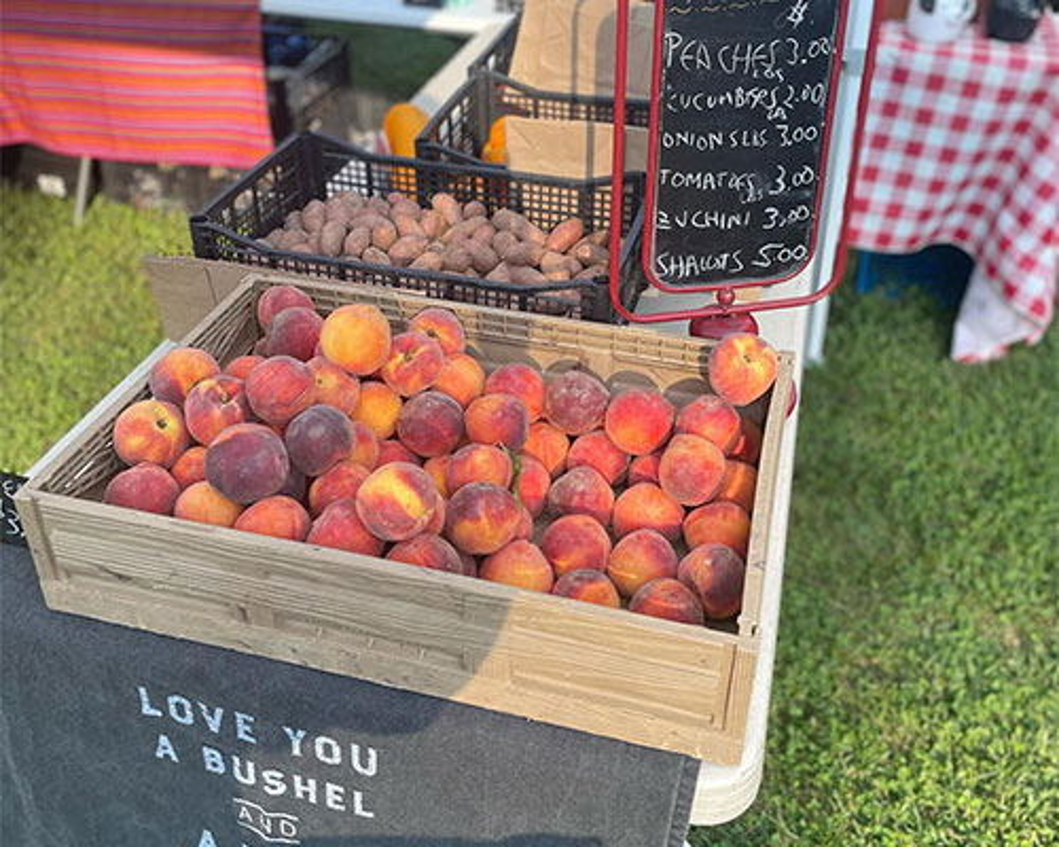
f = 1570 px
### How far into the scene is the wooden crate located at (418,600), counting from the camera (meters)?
1.29

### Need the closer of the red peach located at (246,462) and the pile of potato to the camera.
red peach

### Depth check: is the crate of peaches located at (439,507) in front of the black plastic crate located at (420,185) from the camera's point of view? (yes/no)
Yes

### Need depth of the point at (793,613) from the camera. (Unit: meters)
2.49

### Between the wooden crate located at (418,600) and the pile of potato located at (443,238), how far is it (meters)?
0.71

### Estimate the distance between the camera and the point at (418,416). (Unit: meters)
1.46

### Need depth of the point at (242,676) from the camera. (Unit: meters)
1.38

